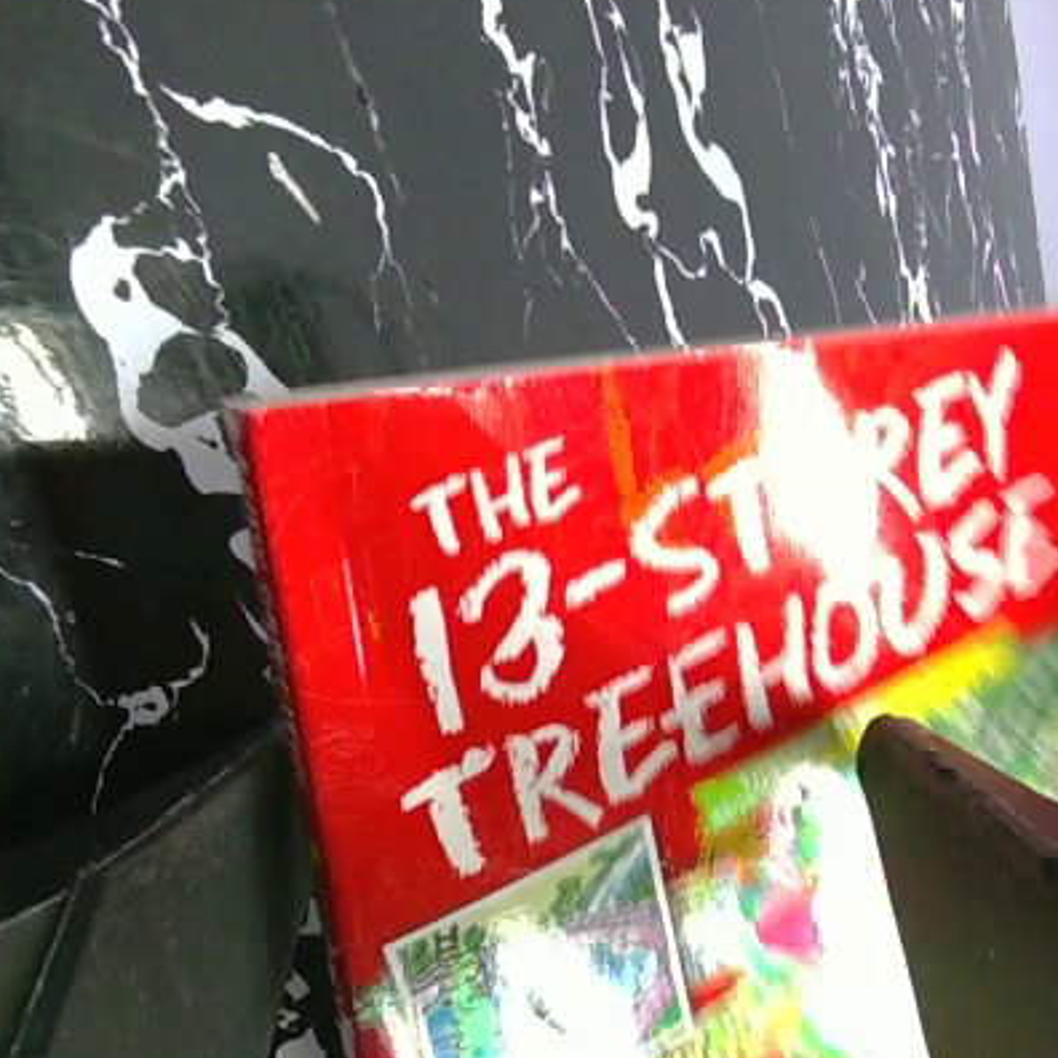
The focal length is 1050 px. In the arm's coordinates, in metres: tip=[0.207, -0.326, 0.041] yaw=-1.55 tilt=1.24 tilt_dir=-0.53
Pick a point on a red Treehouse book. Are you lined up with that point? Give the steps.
Red Treehouse book: pixel (599, 613)
Spot straight below the gripper: (599, 746)
Offset right in the picture ~ -0.023 m
Offset up in the picture ~ 0.017 m
Picture right, in the arm's axes = (cos(yaw), sin(yaw)) = (cos(-1.55), sin(-1.55)) = (0.021, -1.000)
Picture up, in the arm's axes = (-sin(yaw), cos(yaw)) = (1.000, 0.021)
Move = offset right * picture right + offset up * picture up = -0.023 * (0.021, -1.000) + 0.017 * (1.000, 0.021) = (0.017, 0.023) m
Target = tip + move = (0.207, -0.326) + (0.017, 0.023) = (0.224, -0.303) m
Length of the move = sqrt(0.017**2 + 0.023**2) = 0.029 m
Lined up (within 0.02 m)? 0.029 >= 0.02, so no
